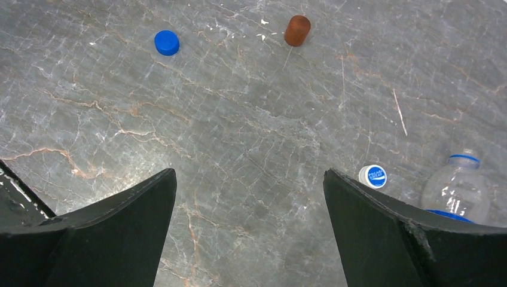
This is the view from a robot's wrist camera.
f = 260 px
Advance the TCP 4 centimeters along its approach direction: would it remain short of the bottle at (x=455, y=194)? Yep
What distance is the blue cap at (x=166, y=38) from the robot's fingertips (cm)? ~25.4 centimeters
Give me the side offset to the bottle at (x=455, y=194), measured from the fingertips. Measure in cm. Right 23.0 centimeters
